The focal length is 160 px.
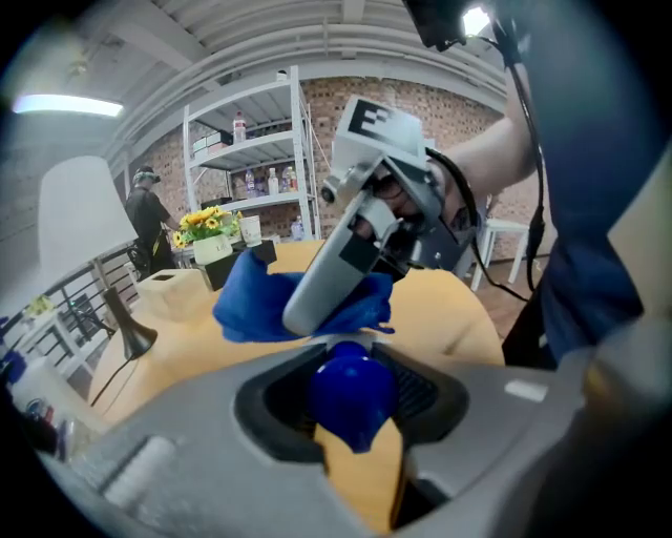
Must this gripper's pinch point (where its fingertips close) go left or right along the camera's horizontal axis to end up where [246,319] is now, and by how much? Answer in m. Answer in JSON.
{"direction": "left", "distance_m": 0.081}

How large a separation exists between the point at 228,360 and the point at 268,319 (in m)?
0.168

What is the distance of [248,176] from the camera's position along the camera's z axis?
3.215 feet

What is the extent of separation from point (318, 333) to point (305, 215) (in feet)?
3.395

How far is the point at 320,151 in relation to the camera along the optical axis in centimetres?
136.9

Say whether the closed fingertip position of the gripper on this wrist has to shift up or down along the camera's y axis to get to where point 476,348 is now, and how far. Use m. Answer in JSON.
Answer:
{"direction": "down", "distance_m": 0.063}

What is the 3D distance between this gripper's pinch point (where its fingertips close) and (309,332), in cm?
3.4

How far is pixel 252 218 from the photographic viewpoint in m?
0.481

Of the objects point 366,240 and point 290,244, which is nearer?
point 366,240

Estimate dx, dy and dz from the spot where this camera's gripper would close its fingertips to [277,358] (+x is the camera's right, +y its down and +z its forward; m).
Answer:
(-0.039, -0.010, -0.044)

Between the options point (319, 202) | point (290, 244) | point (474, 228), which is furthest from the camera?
point (319, 202)

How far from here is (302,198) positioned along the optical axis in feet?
3.232

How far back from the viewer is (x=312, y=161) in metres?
1.358

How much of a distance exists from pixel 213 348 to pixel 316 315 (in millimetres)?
239

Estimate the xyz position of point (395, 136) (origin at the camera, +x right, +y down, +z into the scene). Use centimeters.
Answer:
(4.3, -10.7, 10.5)

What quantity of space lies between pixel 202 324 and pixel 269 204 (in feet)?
4.894

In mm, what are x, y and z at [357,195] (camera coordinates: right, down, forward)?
(11, -52, 111)

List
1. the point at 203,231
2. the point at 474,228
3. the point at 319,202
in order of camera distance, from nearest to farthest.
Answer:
the point at 474,228
the point at 203,231
the point at 319,202

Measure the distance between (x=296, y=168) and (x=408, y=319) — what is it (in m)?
1.065

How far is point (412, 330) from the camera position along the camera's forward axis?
224mm

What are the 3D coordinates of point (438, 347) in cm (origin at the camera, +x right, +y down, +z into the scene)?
(13.3, 11.3, 18.9)

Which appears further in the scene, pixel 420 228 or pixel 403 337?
pixel 403 337

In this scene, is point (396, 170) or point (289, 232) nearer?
point (396, 170)

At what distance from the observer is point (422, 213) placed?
11.7 centimetres

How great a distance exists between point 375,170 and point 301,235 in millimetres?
1142

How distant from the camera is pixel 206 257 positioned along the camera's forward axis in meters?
0.397

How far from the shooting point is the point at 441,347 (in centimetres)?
18.8
